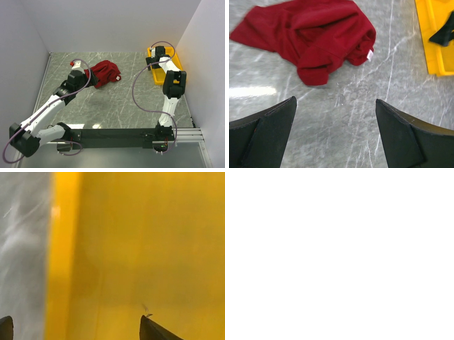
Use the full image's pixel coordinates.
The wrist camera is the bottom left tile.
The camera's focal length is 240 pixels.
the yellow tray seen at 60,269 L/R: left
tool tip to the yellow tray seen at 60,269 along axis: 50 mm
